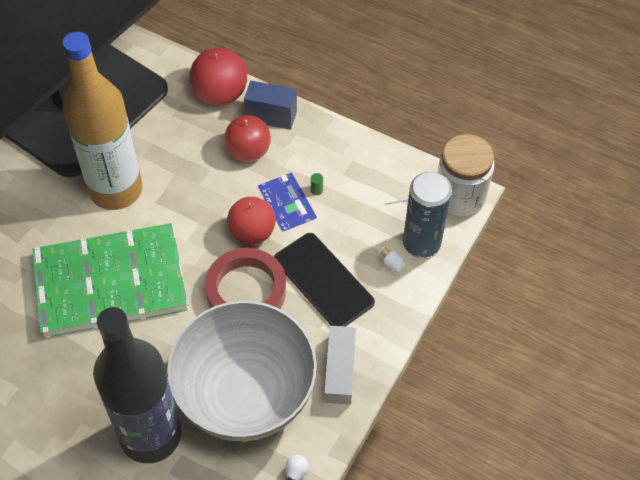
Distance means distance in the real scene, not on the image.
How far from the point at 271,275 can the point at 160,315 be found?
15.5cm

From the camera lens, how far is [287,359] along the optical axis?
1354mm

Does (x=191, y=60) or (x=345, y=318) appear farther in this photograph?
(x=191, y=60)

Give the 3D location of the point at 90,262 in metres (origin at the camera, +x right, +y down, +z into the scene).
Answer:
(-0.305, 0.030, 1.432)

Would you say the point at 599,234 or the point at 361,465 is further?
the point at 599,234

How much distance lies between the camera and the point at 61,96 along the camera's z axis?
154.4cm

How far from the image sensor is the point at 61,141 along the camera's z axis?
154.6cm

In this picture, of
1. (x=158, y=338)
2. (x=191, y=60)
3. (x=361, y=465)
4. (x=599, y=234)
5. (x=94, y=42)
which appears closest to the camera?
(x=158, y=338)

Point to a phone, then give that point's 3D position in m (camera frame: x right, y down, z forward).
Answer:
(324, 280), at (0.006, 0.054, 1.430)

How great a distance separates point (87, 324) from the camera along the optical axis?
1.389 meters

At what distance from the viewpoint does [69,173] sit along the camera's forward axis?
4.977ft

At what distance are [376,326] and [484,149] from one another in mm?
275

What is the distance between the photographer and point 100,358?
44.88 inches

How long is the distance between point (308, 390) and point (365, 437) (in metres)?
0.105

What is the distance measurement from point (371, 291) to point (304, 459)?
0.847 feet

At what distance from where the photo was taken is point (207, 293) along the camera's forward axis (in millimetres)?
1400

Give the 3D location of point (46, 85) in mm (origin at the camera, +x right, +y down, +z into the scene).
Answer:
(-377, -213, 1484)

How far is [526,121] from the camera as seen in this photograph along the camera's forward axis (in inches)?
98.70

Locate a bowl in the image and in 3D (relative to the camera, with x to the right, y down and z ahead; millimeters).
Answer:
(242, 370), at (-98, 165, 1365)
